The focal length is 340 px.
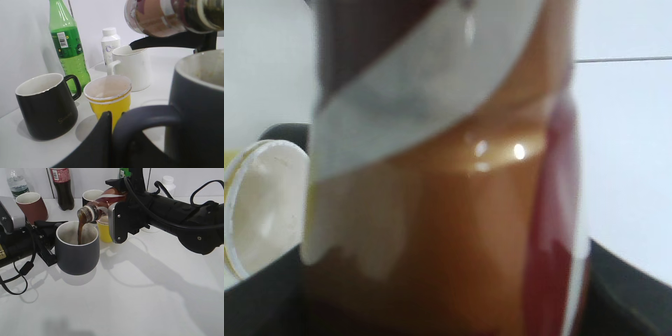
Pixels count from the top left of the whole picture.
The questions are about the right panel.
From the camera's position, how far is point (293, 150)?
0.536ft

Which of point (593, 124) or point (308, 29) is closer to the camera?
point (308, 29)

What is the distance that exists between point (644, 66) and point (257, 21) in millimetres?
446

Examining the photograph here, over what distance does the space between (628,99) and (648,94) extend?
0.086ft

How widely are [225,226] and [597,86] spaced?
0.450m

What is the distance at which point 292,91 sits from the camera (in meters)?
0.286

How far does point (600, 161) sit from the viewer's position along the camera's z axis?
0.444 meters

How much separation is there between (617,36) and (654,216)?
0.779ft

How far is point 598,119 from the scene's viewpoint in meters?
0.453

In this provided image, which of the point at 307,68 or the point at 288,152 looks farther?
the point at 307,68

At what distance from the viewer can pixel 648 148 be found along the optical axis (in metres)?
0.446

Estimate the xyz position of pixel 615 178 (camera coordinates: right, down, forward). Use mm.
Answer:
(211, 30, 440)

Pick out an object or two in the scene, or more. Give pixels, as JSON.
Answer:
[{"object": "bottle", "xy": [441, 182]}]

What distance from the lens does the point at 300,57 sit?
302mm

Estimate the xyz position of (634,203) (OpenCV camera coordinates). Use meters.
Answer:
(0.232, 0.060, 0.434)

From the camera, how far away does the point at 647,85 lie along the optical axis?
454 millimetres

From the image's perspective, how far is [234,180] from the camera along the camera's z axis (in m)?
0.126

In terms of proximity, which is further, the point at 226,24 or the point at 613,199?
the point at 613,199
